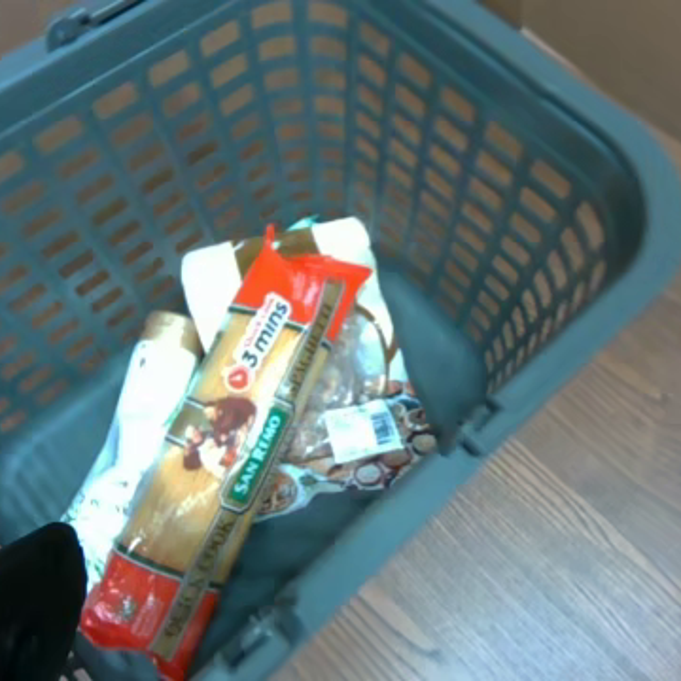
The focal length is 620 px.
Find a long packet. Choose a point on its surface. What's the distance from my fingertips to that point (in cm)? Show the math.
Where the fingertips would meet: pixel (392, 559), depth ≈ 9.5 cm
Long packet: pixel (150, 606), depth ≈ 38.2 cm
Forward = object depth - fingertip depth = 38.2 - 9.5 = 28.7 cm
Right of the fingertips ≈ -15.4 cm
Down from the fingertips ≈ 13.2 cm
Distance = sqrt(forward^2 + right^2 + down^2) = sqrt(28.7^2 + (-15.4)^2 + 13.2^2) = 35.1 cm
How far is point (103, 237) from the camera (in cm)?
39.6
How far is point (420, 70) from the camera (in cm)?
35.2
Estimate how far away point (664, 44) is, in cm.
63.3
